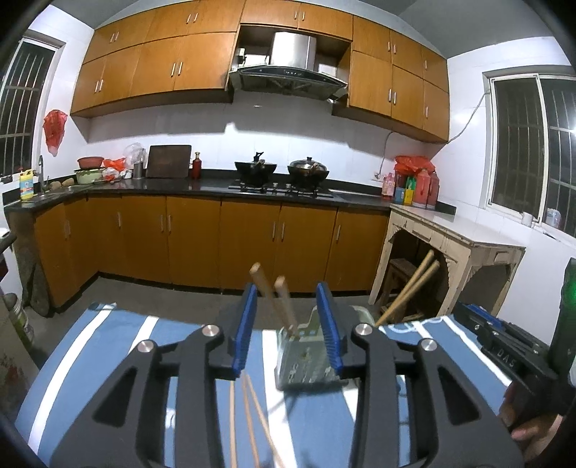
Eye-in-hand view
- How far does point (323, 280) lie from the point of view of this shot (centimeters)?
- Roughly 162.3 cm.
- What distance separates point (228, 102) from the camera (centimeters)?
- Roughly 159.2 cm.
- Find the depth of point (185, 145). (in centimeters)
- Around 165.9 cm.
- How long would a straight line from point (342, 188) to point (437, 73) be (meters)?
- Best guess: 1.622 m.
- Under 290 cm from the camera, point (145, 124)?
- yep
